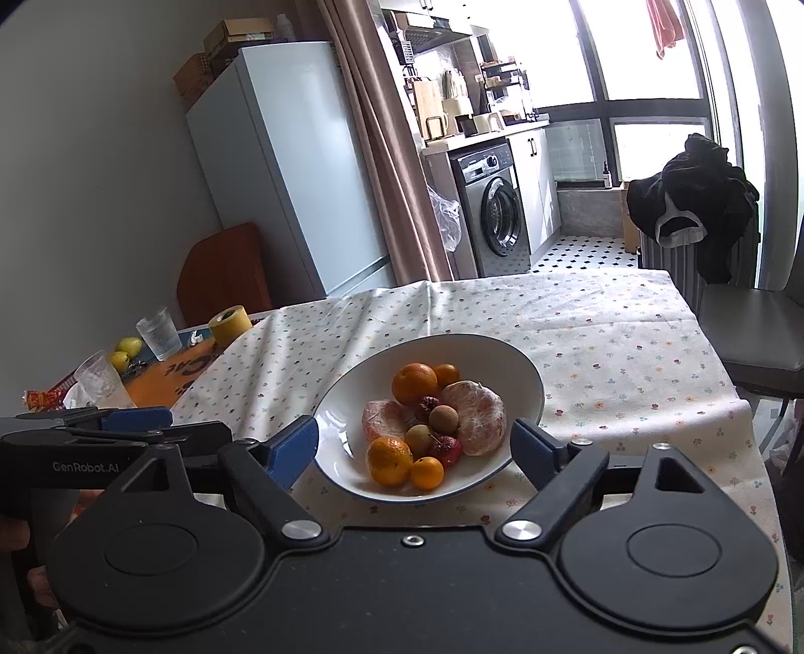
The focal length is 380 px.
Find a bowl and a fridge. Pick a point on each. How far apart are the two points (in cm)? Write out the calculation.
Bowl: at (484, 359), depth ≈ 36.0 cm
Fridge: at (272, 128), depth ≈ 93.3 cm
Offset across the image ≈ 79.1 cm
Depth offset = 93.3 - 36.0 = 57.3 cm
Total distance = √(offset across the image² + depth offset²) = √(79.1² + 57.3²) = 97.7 cm
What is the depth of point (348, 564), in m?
0.049
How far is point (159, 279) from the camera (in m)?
1.191
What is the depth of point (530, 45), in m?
2.084
